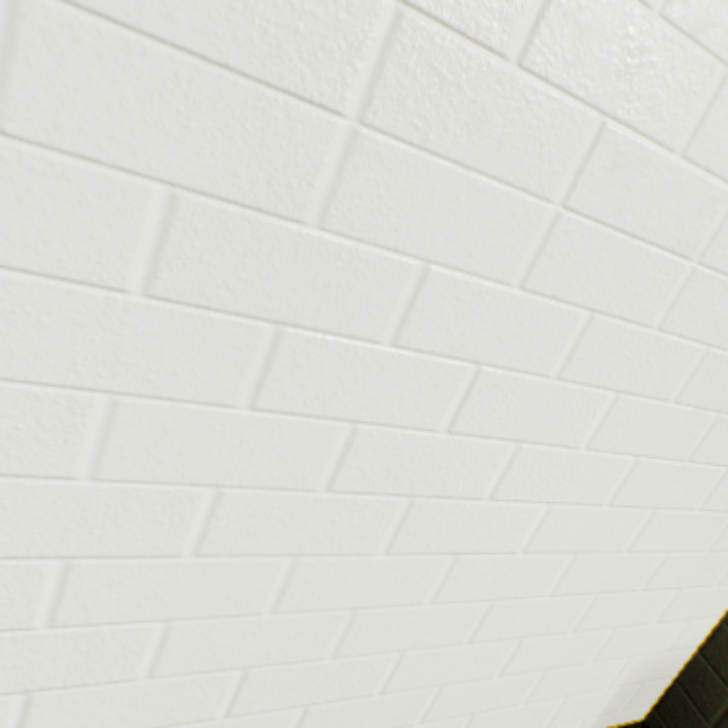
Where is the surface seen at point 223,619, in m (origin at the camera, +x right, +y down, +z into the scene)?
(-0.27, 0.51, 1.35)

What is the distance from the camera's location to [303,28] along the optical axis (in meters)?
0.80

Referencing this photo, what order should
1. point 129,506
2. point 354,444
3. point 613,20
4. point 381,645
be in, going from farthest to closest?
point 381,645 → point 354,444 → point 129,506 → point 613,20

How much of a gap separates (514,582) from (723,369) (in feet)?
2.53

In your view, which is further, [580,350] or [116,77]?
[580,350]

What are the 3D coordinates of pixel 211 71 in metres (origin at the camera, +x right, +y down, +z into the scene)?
(-0.18, -0.37, 0.80)

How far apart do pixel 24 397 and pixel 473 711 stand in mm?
1619

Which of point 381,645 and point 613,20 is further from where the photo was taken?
point 381,645

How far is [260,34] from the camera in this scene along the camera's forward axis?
0.79 meters

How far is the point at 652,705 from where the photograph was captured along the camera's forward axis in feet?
8.00

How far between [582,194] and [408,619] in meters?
1.09

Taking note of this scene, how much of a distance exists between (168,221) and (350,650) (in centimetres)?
113

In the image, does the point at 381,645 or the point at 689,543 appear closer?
the point at 381,645

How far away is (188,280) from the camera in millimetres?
942

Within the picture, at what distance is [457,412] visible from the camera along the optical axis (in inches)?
48.9

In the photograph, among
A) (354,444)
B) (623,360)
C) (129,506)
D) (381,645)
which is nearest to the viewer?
(129,506)

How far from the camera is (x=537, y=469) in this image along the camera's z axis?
55.8 inches

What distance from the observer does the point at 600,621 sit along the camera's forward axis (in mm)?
1912

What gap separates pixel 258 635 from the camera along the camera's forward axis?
1.41 meters

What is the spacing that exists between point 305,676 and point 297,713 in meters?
0.14

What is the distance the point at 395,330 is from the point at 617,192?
48 centimetres

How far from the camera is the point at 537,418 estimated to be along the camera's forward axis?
1325mm

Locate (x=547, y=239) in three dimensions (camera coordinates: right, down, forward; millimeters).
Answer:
(335, -227, 1080)
